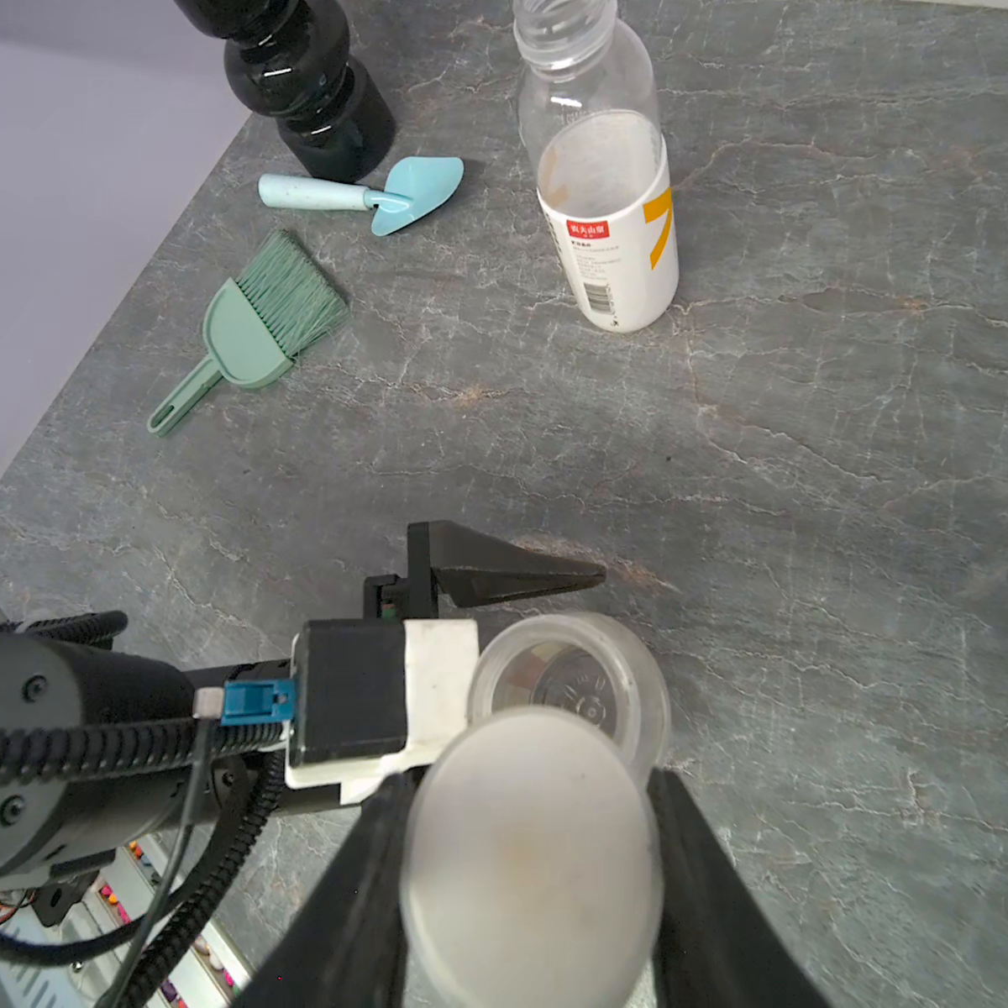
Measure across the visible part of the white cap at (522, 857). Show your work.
Real size ≈ 3.6 cm
Opposite edges: (405, 857), (658, 857)
Size in the image = 658 - 405 = 253 px
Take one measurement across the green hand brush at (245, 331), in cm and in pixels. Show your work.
Real size ≈ 18.3 cm
Opposite edges: (152, 413), (319, 268)
Size in the image = √((319 - 152)² + (413 - 268)²) = 221 px
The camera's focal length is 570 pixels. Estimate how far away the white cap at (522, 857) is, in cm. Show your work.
Distance from the camera = focal length · real size / size in the image = 570 · 3.6 / 253 = 8.1 cm
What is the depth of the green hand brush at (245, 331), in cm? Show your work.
Distance from the camera = focal length · real size / size in the image = 570 · 18.3 / 221 = 47.2 cm
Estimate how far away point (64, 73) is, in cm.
48.8
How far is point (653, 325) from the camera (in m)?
0.37
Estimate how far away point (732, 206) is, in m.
0.38
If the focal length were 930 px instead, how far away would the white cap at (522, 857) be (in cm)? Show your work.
Distance from the camera = focal length · real size / size in the image = 930 · 3.6 / 253 = 13.2 cm
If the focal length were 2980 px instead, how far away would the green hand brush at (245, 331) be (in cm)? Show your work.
Distance from the camera = focal length · real size / size in the image = 2980 · 18.3 / 221 = 246.8 cm
